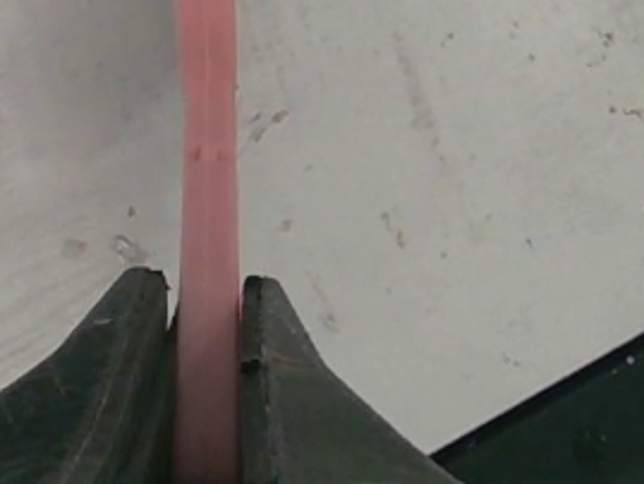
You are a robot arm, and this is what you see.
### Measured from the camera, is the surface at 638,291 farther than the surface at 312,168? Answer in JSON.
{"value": true}

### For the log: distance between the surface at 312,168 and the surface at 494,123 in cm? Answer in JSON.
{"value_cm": 7.0}

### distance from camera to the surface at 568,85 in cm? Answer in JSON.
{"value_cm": 37.4}

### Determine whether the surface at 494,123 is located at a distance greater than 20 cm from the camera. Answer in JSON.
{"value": true}

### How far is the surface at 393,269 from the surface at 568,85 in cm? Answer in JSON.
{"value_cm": 9.3}

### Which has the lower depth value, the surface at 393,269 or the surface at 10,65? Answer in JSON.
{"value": "surface at 10,65"}

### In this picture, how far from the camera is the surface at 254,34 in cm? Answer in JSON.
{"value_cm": 32.5}

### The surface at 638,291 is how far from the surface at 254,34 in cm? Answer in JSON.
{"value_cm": 17.5}

